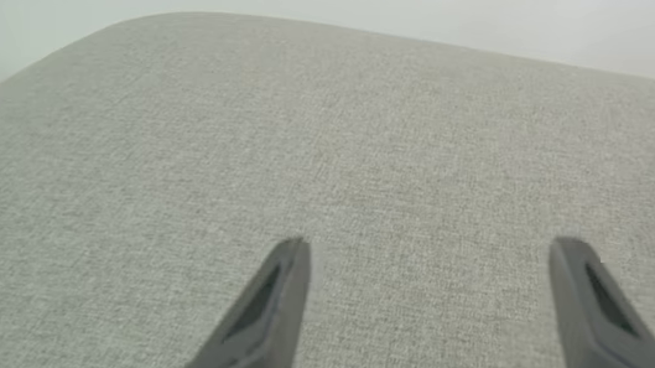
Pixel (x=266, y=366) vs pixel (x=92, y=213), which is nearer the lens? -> pixel (x=266, y=366)
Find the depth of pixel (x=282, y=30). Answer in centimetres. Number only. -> 42.9
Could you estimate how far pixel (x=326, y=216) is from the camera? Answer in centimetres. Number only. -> 24.5
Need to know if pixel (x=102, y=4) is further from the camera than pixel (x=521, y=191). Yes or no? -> Yes.
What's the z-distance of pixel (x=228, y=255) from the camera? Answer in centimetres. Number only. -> 22.9
